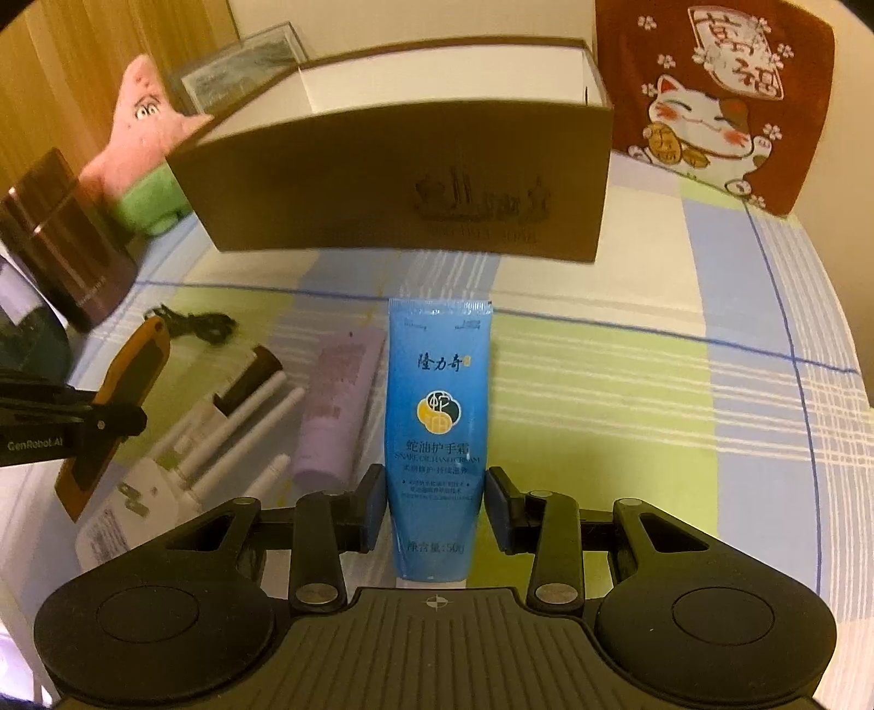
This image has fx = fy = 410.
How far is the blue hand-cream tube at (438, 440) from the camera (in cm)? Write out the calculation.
Physical size ≈ 3.4 cm
Opposite edges: (385, 439), (486, 442)
Size in the image = √((486 − 385)² + (442 − 439)²) = 101 px
Depth = focal length × physical size / size in the image = 410 × 3.4 / 101 = 13.8 cm
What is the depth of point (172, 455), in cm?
21.8
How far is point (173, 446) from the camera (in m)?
0.216
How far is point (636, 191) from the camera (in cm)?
31.2
